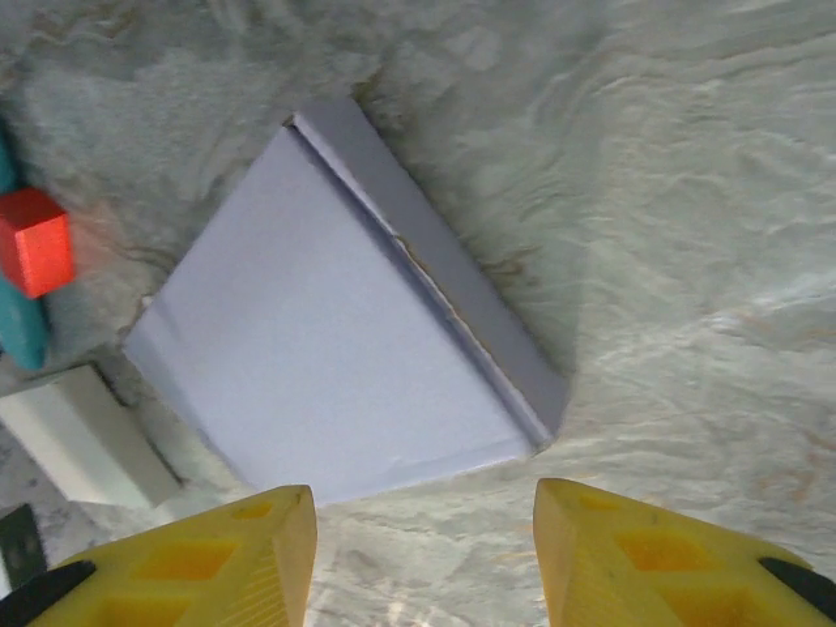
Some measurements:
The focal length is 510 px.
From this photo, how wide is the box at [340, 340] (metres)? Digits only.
0.131
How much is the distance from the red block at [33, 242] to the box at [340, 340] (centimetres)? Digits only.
23.5
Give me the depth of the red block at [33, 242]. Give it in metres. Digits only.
0.299
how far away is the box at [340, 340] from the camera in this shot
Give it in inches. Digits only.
7.3
